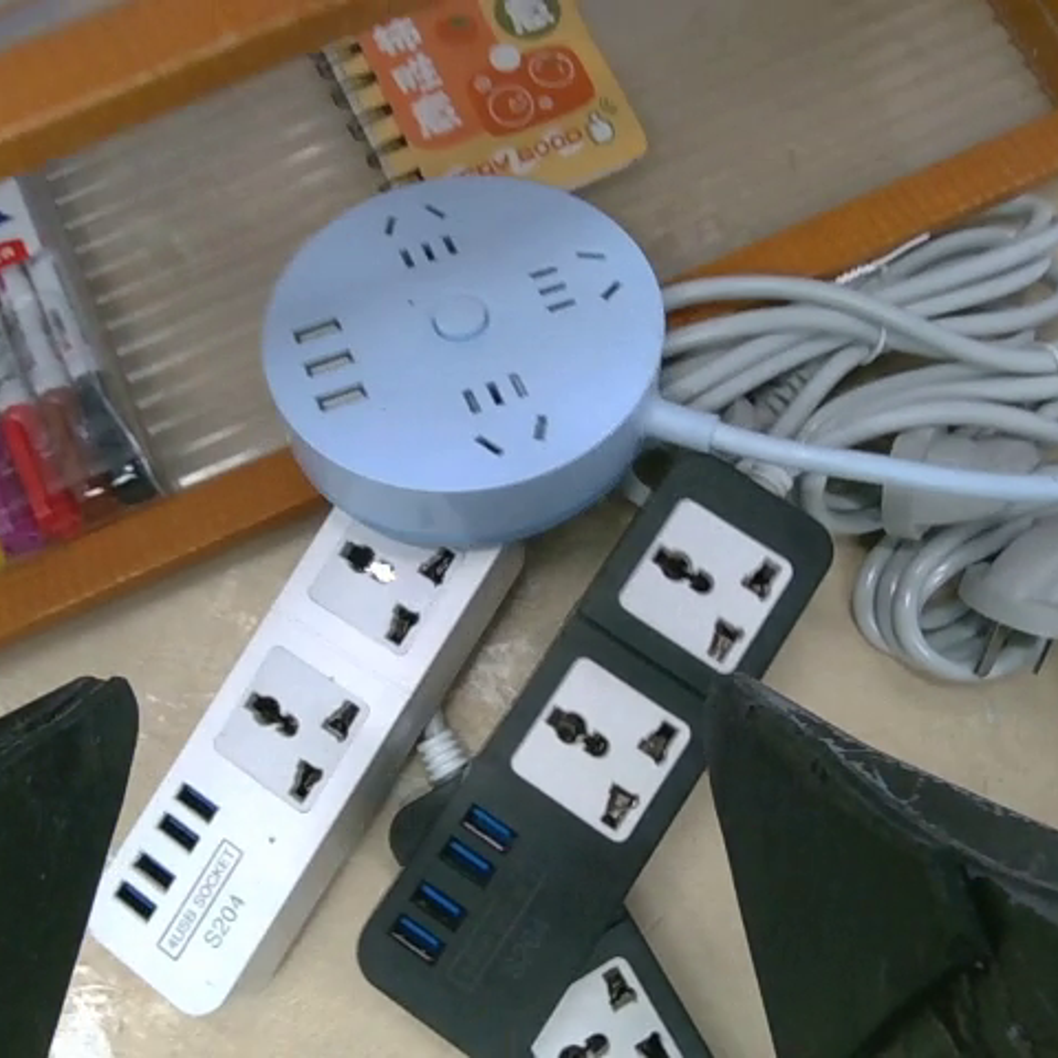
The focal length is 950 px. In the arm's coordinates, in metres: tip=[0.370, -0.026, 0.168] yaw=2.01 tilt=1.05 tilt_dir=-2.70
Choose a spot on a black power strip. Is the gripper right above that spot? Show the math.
Black power strip: pixel (501, 909)
Spot straight below the gripper: (441, 724)
Gap right in the picture ~ 0.016 m
Gap up in the picture ~ -0.046 m
Picture right, in the arm's axes = (cos(yaw), sin(yaw)) = (cos(2.01), sin(2.01)) = (-0.425, 0.905)
Picture up, in the arm's axes = (-sin(yaw), cos(yaw)) = (-0.905, -0.425)
Move = gap right * picture right + gap up * picture up = 0.016 * (-0.425, 0.905) + (-0.046) * (-0.905, -0.425) = (0.035, 0.034) m
New position = tip + move = (0.370, -0.026) + (0.035, 0.034) = (0.405, 0.008) m
Distance to move = sqrt(0.035**2 + 0.034**2) = 0.049 m
Lined up (within 0.02 m)? 0.049 >= 0.02, so no
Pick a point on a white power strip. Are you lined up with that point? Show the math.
White power strip: pixel (261, 810)
Spot straight below the gripper: (441, 724)
Gap right in the picture ~ -0.048 m
Gap up in the picture ~ -0.025 m
Picture right, in the arm's axes = (cos(yaw), sin(yaw)) = (cos(2.01), sin(2.01)) = (-0.425, 0.905)
Picture up, in the arm's axes = (-sin(yaw), cos(yaw)) = (-0.905, -0.425)
Move = gap right * picture right + gap up * picture up = -0.048 * (-0.425, 0.905) + (-0.025) * (-0.905, -0.425) = (0.043, -0.033) m
New position = tip + move = (0.370, -0.026) + (0.043, -0.033) = (0.413, -0.059) m
Distance to move = sqrt(0.043**2 + (-0.033)**2) = 0.054 m
Lined up (within 0.02 m)? 0.054 >= 0.02, so no
